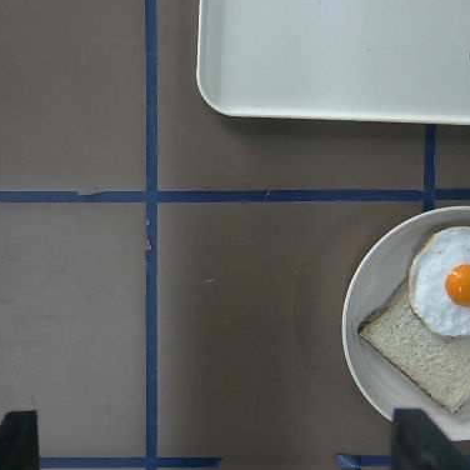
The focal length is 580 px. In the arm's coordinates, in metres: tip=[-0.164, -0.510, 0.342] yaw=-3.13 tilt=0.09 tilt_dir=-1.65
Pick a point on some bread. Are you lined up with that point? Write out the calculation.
Bread: at (445, 365)
Where the gripper would land: (179, 273)
Offset right in the picture ≈ 0.225 m
Offset up in the picture ≈ -0.082 m
Picture right, in the arm's axes = (cos(yaw), sin(yaw)) = (cos(-3.13), sin(-3.13)) = (-1.000, -0.012)
Picture up, in the arm's axes = (-sin(yaw), cos(yaw)) = (0.012, -1.000)
Move = offset right · picture right + offset up · picture up = 0.225 · (-1.000, -0.012) + (-0.082) · (0.012, -1.000) = (-0.226, 0.079) m
Goal = tip + move = (-0.164, -0.510) + (-0.226, 0.079) = (-0.390, -0.431) m
Length of the move = √((-0.226)² + 0.079²) = 0.239 m
Lined up (within 0.02 m)? 0.239 ≥ 0.02, so no
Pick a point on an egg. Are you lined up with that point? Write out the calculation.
Egg: at (463, 276)
Where the gripper would land: (179, 273)
Offset right in the picture ≈ 0.233 m
Offset up in the picture ≈ -0.004 m
Picture right, in the arm's axes = (cos(yaw), sin(yaw)) = (cos(-3.13), sin(-3.13)) = (-1.000, -0.012)
Picture up, in the arm's axes = (-sin(yaw), cos(yaw)) = (0.012, -1.000)
Move = offset right · picture right + offset up · picture up = 0.233 · (-1.000, -0.012) + (-0.004) · (0.012, -1.000) = (-0.233, 0.001) m
Goal = tip + move = (-0.164, -0.510) + (-0.233, 0.001) = (-0.397, -0.509) m
Length of the move = √((-0.233)² + 0.001²) = 0.233 m
Lined up (within 0.02 m)? 0.233 ≥ 0.02, so no
